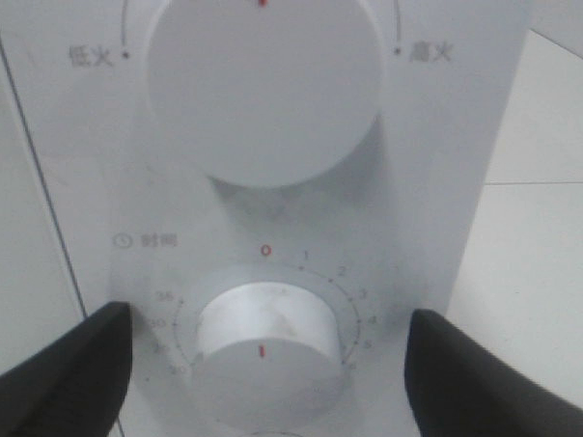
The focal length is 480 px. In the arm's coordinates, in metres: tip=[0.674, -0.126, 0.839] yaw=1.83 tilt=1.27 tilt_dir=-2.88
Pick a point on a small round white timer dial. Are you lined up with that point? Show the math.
Small round white timer dial: at (263, 352)
Where the gripper would land, going straight down: (274, 339)
Offset right in the picture ≈ -0.003 m
Offset up in the picture ≈ -0.010 m
Picture right, in the arm's axes = (cos(yaw), sin(yaw)) = (cos(1.83), sin(1.83)) = (-0.256, 0.967)
Picture up, in the arm's axes = (-sin(yaw), cos(yaw)) = (-0.967, -0.256)
Move = offset right * picture right + offset up * picture up = -0.003 * (-0.256, 0.967) + (-0.010) * (-0.967, -0.256) = (0.010, 0.000) m
Target = tip + move = (0.674, -0.126) + (0.010, 0.000) = (0.684, -0.126) m
Length of the move = sqrt(0.010^2 + 0.000^2) = 0.010 m
Lined up (within 0.02 m)? 0.010 < 0.02, so yes
